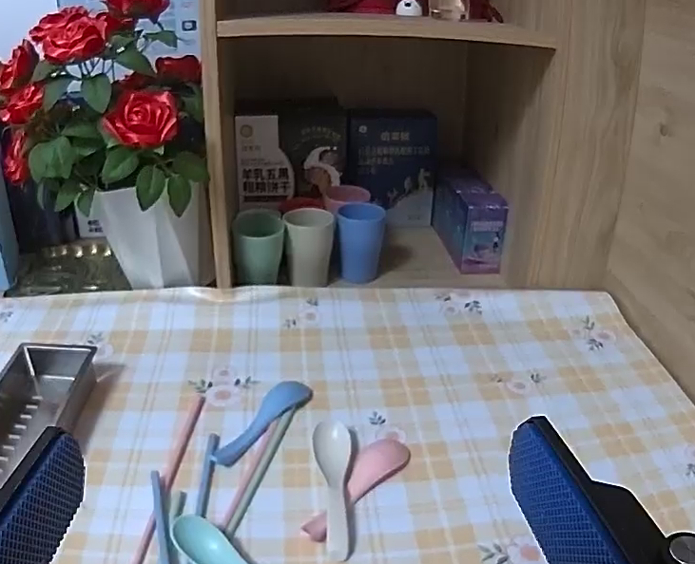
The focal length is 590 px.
Which one's nearer, the surface at [349, 169] or the surface at [656, 384]?
surface at [656, 384]

Find out if the surface at [453, 55] is farther than 2 m from the camera
Write 1 for yes and 0 for no.
0

What's the depth to the surface at [540, 273]? Use metres. Digits only.
0.803

Say which is nearer to the lens: the surface at [169, 146] or the surface at [683, 490].
surface at [683, 490]

Please report the distance between the lens and the surface at [553, 530]. Use metres. Digits only.
0.092

how far the surface at [169, 146] from the surface at [540, 273]
Use metres. Digits only.
0.525

how far away is the surface at [683, 490] from the surface at [453, 55]
Use metres. Digits only.
0.794

